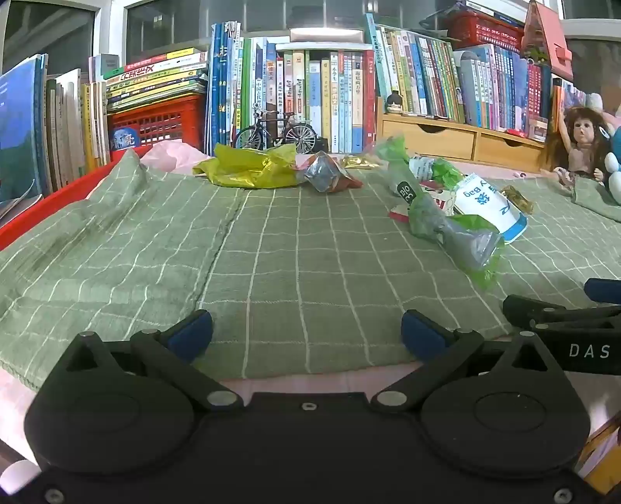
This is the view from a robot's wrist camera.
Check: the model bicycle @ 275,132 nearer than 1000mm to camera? Yes.
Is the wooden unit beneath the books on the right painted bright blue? No, the wooden unit is a light natural wood colour.
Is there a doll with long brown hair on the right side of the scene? Yes, there is.
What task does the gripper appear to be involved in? Possibly clearing up discarded packaging
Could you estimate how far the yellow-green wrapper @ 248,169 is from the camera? 334mm.
